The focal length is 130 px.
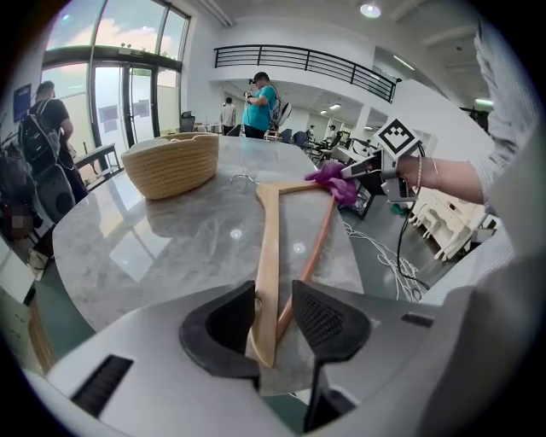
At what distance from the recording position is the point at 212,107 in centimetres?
356.1

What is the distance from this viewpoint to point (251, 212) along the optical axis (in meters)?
0.206

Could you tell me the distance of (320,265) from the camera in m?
0.147

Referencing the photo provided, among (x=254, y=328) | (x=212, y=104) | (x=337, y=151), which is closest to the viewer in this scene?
(x=254, y=328)

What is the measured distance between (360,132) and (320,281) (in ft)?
17.981

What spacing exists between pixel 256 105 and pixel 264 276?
2180 mm

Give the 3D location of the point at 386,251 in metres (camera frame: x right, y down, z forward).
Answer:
(1.394, 0.408, 1.253)

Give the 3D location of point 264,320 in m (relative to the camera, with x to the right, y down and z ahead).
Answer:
(-0.006, 0.085, 0.090)

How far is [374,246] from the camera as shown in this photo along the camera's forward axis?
1311 mm

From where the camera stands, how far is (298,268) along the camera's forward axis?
0.459ft

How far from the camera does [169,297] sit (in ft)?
0.299

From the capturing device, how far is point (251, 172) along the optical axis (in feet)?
1.103

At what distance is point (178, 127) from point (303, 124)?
4.974 meters

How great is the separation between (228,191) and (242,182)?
0.053 meters

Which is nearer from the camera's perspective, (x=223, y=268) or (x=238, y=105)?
(x=223, y=268)

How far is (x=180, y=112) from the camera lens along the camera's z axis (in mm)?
2704

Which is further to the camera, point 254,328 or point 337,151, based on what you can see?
point 337,151
